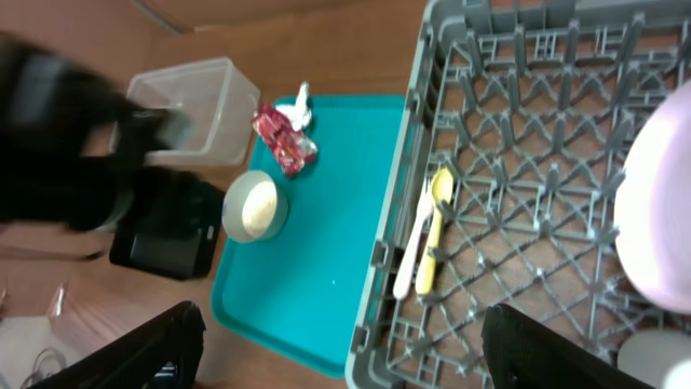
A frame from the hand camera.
Where in the image can you see the red wrapper? Don't guess: give none if it isn't shown.
Answer:
<286, 141>
